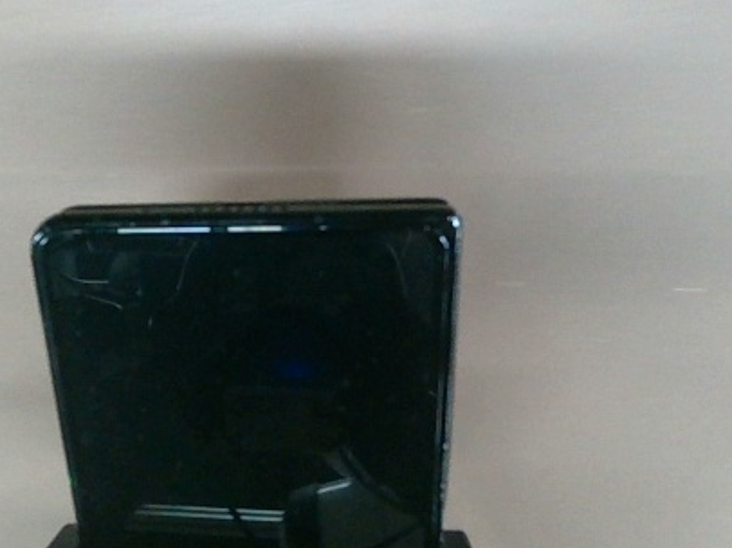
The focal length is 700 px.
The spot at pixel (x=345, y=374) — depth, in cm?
12.2cm

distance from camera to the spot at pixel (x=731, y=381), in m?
0.223m

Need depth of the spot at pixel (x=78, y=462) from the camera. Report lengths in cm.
12.4cm

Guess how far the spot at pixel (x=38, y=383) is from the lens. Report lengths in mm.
214mm

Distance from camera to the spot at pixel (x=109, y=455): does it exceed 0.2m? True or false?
False

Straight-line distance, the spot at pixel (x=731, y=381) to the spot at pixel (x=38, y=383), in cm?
21.8cm

